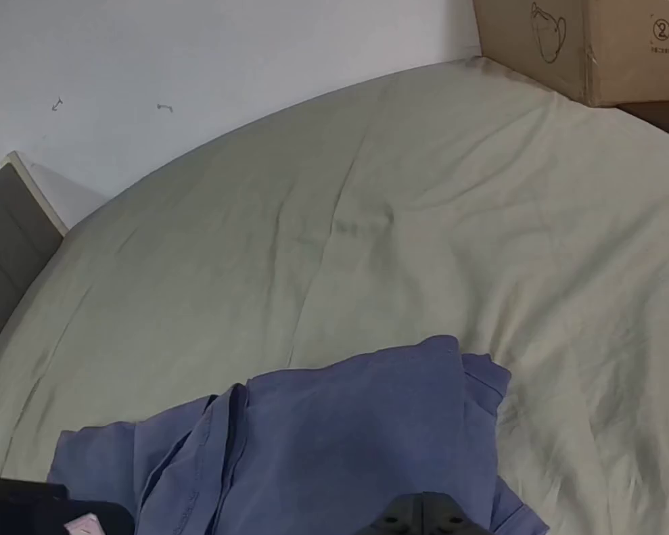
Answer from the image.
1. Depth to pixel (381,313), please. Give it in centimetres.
About 30.2 cm from the camera.
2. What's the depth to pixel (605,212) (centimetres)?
The depth is 30.2 cm.
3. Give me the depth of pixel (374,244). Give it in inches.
I'd say 14.8 in.
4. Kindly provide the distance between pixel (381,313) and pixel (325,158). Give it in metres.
~0.379 m
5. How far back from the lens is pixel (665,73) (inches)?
About 17.6 in.
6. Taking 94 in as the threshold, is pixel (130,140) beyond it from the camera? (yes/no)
no
